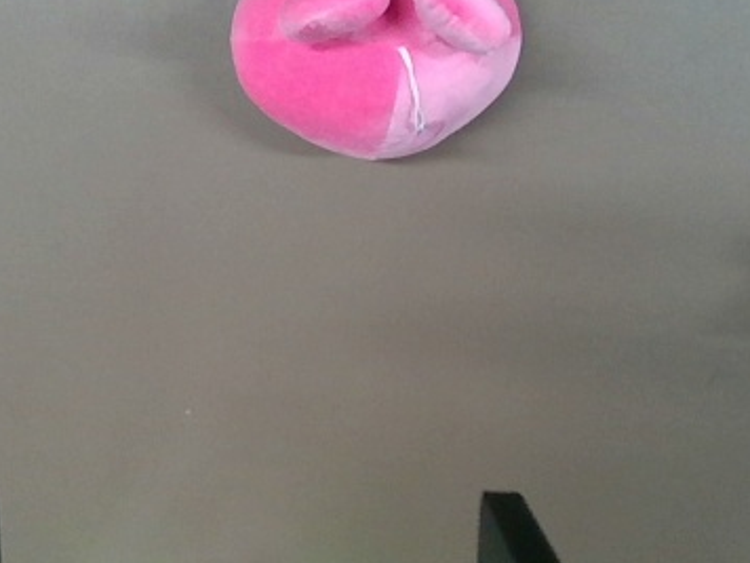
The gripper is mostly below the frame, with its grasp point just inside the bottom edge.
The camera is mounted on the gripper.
Robot, how far forward along the tool axis is the pink toy from your fingertips? No need to be exact. Answer: 309 millimeters
How far do I need to slide sideways to line up with the pink toy? No need to be exact. Answer: Right: 58 millimeters
If I want the jaws centered on the pink toy vertically in the wrist view, how far up or down do I go? No need to be exact. Answer: Up: 147 millimeters
